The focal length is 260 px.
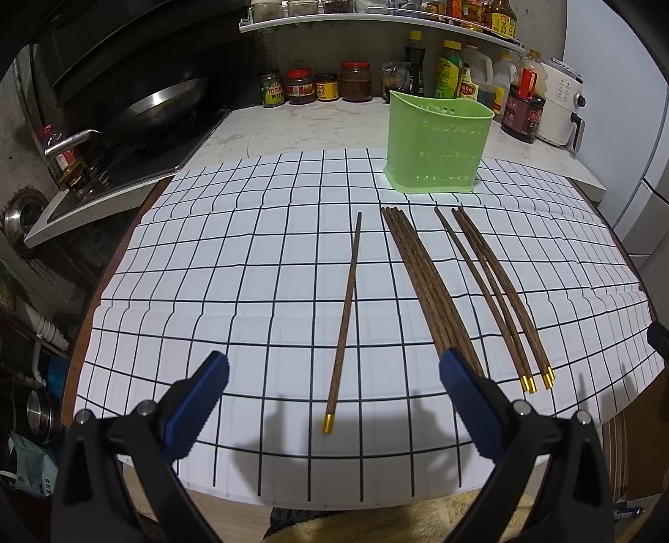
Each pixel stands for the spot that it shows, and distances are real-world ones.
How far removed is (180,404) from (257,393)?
0.469 ft

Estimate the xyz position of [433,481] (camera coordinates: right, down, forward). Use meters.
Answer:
(0.078, 0.162, 0.143)

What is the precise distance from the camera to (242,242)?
302mm

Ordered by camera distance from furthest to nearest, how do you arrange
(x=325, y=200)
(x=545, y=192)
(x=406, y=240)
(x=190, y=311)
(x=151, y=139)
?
1. (x=151, y=139)
2. (x=545, y=192)
3. (x=325, y=200)
4. (x=406, y=240)
5. (x=190, y=311)

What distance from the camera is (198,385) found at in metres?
0.079

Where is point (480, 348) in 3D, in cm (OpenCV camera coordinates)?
(13.7, 7.0, 20.9)

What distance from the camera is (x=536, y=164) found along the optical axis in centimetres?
45.1

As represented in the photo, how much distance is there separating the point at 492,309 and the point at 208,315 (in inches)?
11.49

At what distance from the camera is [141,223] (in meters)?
0.346

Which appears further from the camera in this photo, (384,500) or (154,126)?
(154,126)

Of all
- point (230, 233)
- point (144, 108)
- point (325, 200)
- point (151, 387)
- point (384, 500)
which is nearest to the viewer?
point (384, 500)

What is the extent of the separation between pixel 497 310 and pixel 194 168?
1.878 feet

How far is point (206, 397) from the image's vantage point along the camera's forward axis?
0.083 metres

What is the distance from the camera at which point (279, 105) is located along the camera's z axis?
67.7 cm

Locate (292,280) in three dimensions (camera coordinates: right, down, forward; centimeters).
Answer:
(-4.3, 0.9, 26.5)

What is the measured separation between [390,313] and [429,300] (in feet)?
0.135

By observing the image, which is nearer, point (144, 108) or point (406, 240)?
point (406, 240)

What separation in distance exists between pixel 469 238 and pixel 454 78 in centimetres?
61.7

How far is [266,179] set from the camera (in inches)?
15.17

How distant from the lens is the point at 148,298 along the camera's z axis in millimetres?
256

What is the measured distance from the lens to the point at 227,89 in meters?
0.647

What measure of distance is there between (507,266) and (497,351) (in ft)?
0.386

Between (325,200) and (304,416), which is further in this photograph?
(325,200)
